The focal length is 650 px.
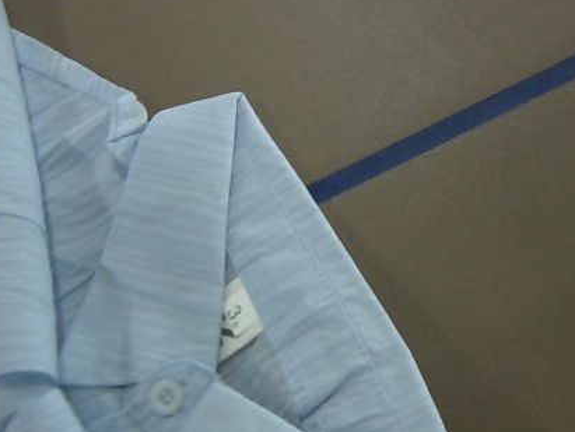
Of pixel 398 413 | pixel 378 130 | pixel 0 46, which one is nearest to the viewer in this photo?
pixel 398 413

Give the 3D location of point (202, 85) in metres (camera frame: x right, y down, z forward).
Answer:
(-0.039, -0.060, 0.301)

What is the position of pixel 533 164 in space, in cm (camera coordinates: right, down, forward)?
(9.9, -2.1, 25.2)

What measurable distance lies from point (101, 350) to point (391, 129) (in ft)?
0.47

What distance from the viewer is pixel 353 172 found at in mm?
268

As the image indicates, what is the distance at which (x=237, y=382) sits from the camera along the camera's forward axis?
241 mm

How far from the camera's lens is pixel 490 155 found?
0.844ft

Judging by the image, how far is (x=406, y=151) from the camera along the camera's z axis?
267mm

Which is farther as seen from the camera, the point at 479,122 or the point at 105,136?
the point at 105,136

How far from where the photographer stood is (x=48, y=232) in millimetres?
281

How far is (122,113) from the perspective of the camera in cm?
29.0

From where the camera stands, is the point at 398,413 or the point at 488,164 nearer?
the point at 398,413

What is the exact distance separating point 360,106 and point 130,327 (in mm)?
130

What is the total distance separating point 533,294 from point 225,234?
0.12 m

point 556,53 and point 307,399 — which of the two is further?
point 556,53

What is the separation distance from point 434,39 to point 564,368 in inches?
5.85

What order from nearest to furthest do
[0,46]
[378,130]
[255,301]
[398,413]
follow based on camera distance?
[398,413], [255,301], [378,130], [0,46]

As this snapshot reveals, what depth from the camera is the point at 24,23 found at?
33.8cm

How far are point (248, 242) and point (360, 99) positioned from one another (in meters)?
0.08

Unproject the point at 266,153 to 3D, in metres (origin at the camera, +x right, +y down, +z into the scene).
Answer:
(-0.009, -0.026, 0.271)

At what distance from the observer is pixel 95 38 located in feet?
1.06

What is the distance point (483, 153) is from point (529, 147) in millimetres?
19

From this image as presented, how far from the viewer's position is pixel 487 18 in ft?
0.92
